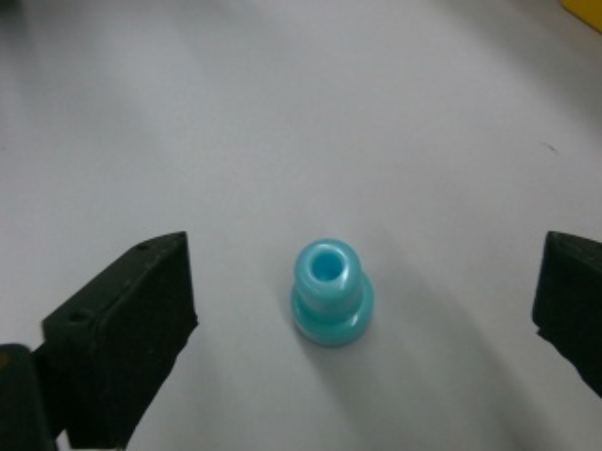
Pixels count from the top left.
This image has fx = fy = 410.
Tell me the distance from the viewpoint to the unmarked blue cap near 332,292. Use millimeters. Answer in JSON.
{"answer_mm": 102}
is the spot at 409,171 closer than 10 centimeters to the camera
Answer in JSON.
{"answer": false}
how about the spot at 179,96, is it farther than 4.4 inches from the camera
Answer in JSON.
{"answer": true}
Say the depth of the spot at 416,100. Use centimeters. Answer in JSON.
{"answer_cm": 17.6}
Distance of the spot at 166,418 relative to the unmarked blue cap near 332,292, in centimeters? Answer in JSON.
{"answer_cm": 6.8}
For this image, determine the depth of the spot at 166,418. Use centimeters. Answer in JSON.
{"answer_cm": 12.6}
